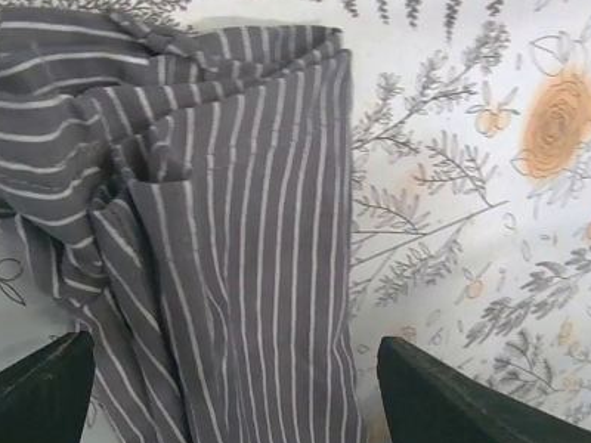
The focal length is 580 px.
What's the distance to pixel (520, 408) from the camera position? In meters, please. 0.098 meters
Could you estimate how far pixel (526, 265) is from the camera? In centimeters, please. 28.8 centimeters
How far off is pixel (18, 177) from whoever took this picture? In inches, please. 5.1 inches
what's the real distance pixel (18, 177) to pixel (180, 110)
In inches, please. 1.7 inches
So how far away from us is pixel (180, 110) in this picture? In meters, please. 0.145 meters
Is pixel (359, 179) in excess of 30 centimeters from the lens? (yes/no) no
